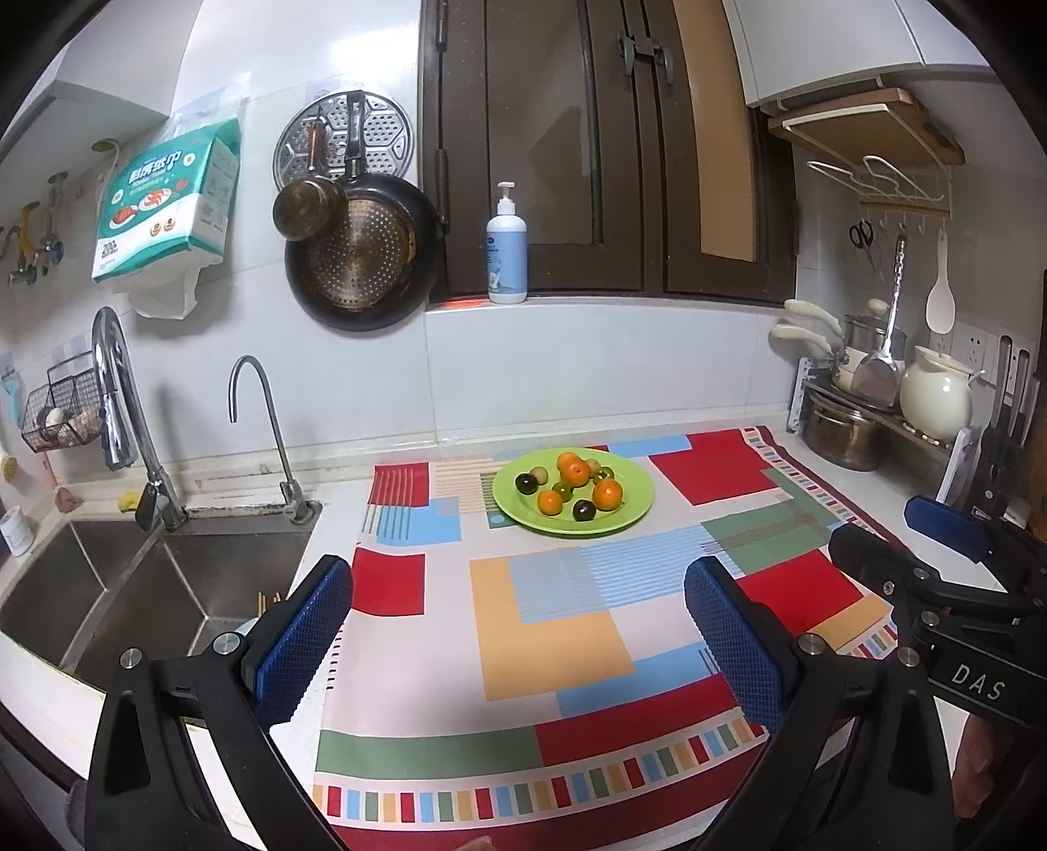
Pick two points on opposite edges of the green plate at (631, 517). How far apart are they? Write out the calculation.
Real size ≈ 21.2 cm
Opposite edges: (492, 489), (654, 495)
Apparent size = √((654 − 492)² + (495 − 489)²) = 162 px
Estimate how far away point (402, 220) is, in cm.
42.7
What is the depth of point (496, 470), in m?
0.591
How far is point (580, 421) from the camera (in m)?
0.636
